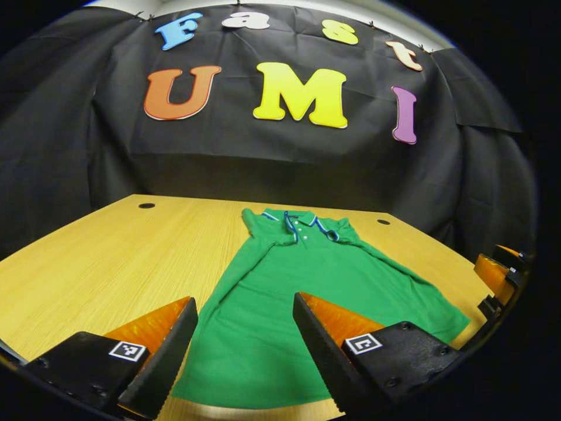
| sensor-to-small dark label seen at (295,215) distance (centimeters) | 53.8 |
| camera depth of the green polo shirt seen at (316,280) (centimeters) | 27.9 |
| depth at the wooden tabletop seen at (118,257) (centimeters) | 20.9 |
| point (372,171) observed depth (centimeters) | 61.5 |
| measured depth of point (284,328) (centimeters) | 18.0 |
